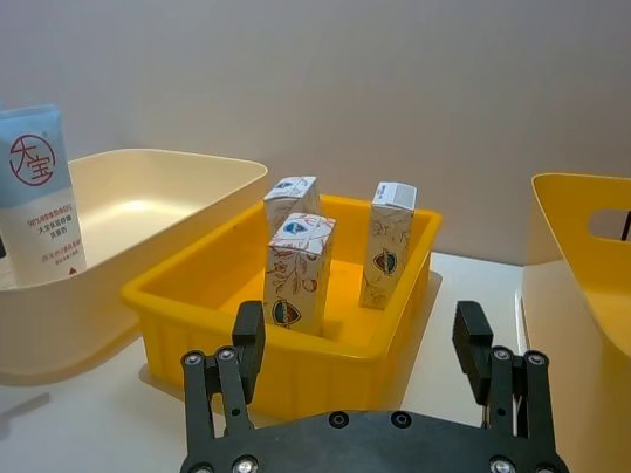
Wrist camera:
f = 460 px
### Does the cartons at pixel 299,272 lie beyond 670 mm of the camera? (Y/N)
N

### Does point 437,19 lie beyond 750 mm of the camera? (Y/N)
N

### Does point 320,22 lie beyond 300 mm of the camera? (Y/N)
Y

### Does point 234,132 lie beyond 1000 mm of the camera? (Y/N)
N

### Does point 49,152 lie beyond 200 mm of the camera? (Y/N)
Y

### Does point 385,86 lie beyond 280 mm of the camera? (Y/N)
Y

